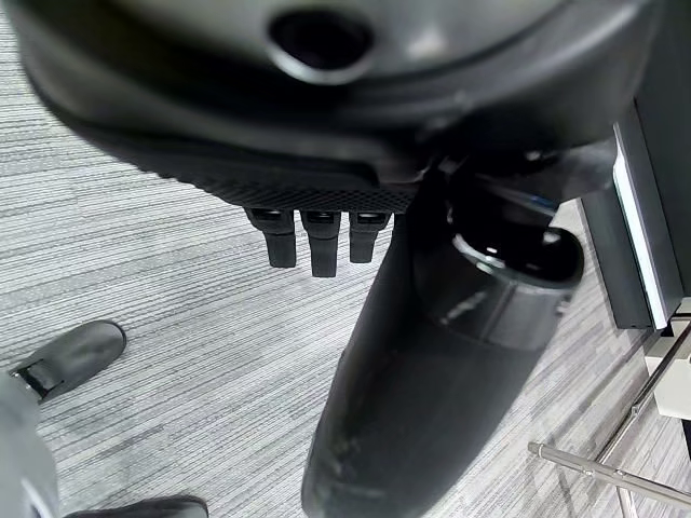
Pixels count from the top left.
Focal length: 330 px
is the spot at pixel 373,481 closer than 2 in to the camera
no
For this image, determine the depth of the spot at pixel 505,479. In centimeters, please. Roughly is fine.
88 cm
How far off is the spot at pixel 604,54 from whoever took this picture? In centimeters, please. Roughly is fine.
4 cm
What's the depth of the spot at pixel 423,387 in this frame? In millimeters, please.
65 mm
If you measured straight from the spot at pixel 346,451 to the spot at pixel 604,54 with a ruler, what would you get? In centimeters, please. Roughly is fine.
9 cm
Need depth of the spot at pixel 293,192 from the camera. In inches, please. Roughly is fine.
3 in
